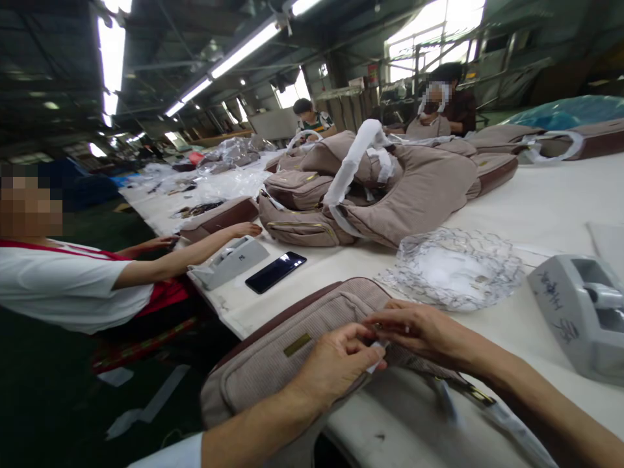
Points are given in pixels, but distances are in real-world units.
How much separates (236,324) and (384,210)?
489 millimetres

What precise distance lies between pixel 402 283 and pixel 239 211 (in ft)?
2.277

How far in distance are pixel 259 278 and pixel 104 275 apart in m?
0.376

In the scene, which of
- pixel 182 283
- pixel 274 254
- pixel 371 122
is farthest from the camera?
pixel 182 283

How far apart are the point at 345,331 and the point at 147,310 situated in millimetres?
862

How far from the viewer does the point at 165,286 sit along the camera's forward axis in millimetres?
845

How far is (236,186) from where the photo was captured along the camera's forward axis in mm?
1103

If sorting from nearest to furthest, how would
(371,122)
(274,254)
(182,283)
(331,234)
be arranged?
(371,122), (331,234), (274,254), (182,283)

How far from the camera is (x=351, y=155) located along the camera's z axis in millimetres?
335

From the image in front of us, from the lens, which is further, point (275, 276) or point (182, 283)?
point (182, 283)

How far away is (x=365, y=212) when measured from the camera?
489 millimetres

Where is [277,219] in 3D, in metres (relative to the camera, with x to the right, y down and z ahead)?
(-0.106, -0.061, 0.648)

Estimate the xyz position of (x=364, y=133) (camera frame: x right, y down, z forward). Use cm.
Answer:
(9.3, -23.3, 34.4)

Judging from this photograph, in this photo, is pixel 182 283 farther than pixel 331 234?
Yes

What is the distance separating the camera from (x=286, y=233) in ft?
2.059

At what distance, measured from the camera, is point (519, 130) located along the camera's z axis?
2.842ft

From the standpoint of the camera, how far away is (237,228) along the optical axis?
0.695 meters

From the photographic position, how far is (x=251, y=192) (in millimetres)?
1025

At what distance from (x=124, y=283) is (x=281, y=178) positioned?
604 mm

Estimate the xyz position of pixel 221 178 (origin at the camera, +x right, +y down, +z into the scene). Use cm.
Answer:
(-52.5, -43.8, 123.2)

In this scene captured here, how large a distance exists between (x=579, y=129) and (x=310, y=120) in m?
1.918

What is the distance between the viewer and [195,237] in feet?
2.619

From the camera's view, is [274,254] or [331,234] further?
[274,254]
